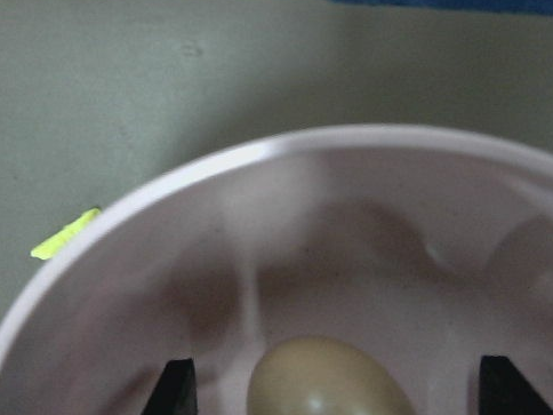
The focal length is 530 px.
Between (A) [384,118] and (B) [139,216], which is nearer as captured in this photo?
(B) [139,216]

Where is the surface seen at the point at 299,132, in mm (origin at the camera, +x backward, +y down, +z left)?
(-150, -21, -7)

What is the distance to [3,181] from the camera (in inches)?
6.12

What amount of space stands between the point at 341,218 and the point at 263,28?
0.057 m

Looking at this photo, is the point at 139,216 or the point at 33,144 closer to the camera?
the point at 139,216

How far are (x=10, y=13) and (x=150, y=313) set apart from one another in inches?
3.48

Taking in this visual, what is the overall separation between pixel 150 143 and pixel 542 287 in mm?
114

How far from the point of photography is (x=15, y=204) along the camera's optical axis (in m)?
0.158

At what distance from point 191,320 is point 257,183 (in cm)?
4.7

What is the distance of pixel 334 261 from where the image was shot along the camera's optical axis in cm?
15.7

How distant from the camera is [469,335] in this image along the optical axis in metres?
0.158

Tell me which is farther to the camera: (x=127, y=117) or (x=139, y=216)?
(x=127, y=117)

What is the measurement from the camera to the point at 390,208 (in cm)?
14.7

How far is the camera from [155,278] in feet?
0.457

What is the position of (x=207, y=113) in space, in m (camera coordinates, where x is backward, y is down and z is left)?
(-0.150, -0.027, 0.020)

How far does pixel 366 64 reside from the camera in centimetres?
14.7

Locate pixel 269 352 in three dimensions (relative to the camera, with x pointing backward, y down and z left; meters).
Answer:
(-0.163, 0.044, 0.002)

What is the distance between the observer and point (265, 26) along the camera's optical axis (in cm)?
14.3

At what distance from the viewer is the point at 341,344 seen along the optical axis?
0.161 meters

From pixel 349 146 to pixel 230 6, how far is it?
0.166ft

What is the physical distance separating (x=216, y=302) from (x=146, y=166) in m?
0.045
